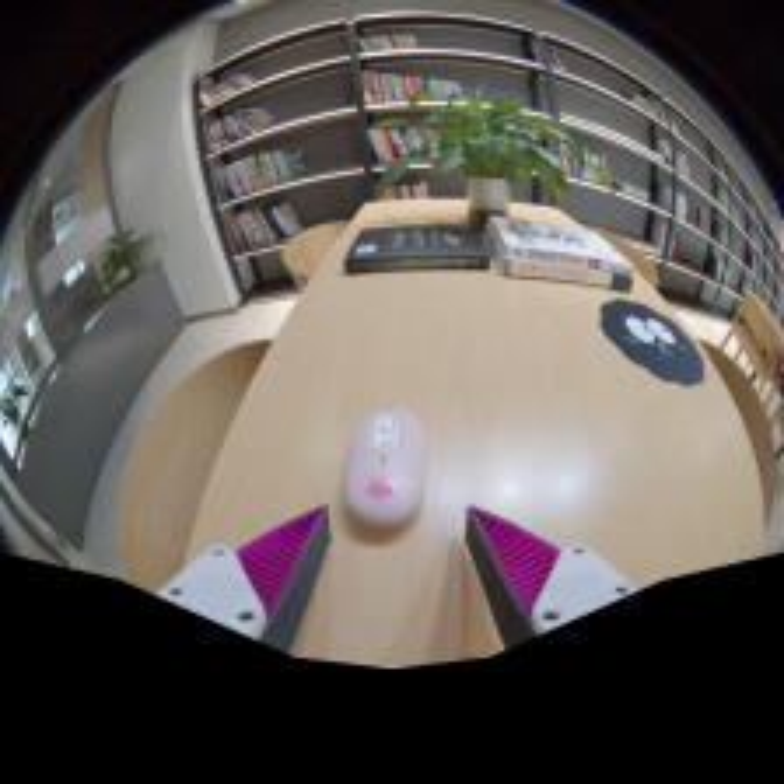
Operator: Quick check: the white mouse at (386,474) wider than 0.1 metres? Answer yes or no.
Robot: no
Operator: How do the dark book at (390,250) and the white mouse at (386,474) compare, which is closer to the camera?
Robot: The white mouse, by the look of it.
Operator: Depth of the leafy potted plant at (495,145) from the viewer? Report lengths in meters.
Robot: Roughly 0.397 metres from the viewpoint.
